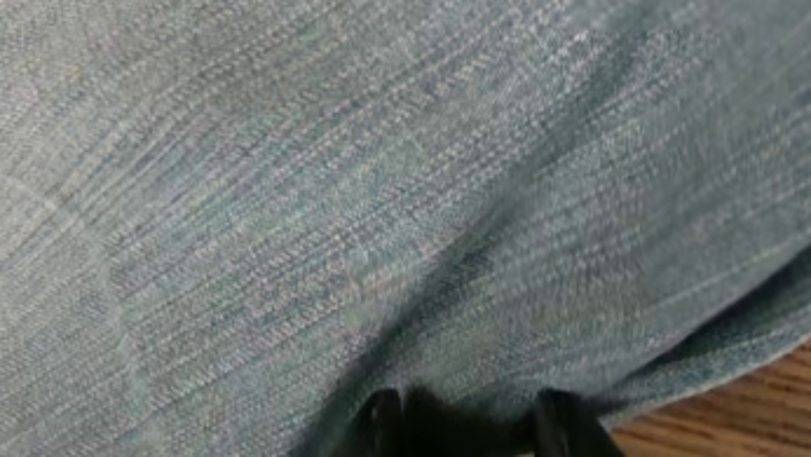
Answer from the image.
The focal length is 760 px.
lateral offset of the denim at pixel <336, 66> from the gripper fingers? Left 2.1 centimetres
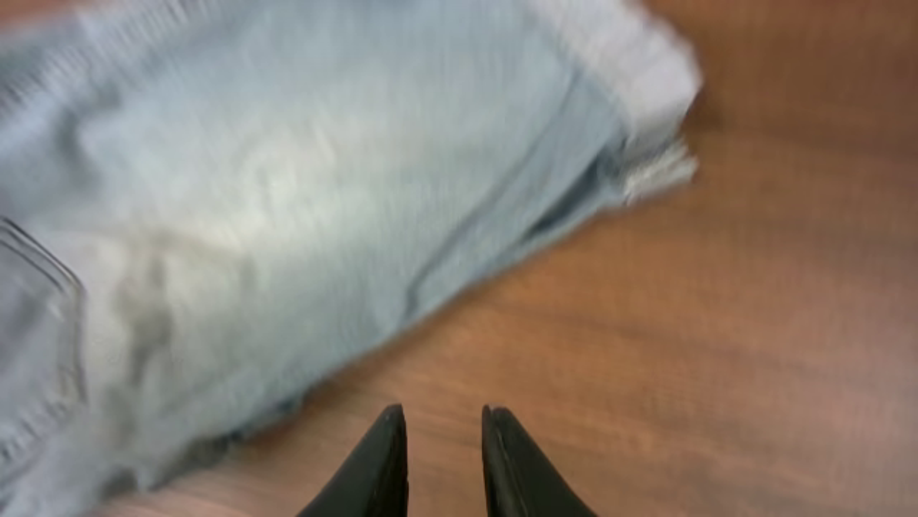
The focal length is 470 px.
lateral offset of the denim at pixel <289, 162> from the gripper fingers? Left 8.9 centimetres
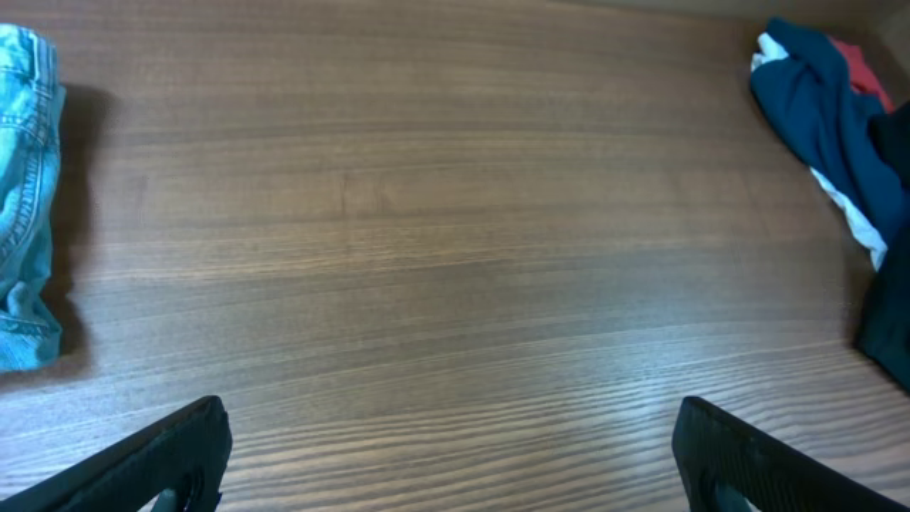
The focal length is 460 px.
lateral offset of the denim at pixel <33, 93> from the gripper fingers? Left 31.1 centimetres
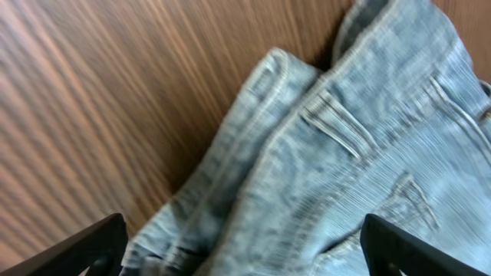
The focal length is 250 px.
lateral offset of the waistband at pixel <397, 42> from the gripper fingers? Right 7.1 centimetres
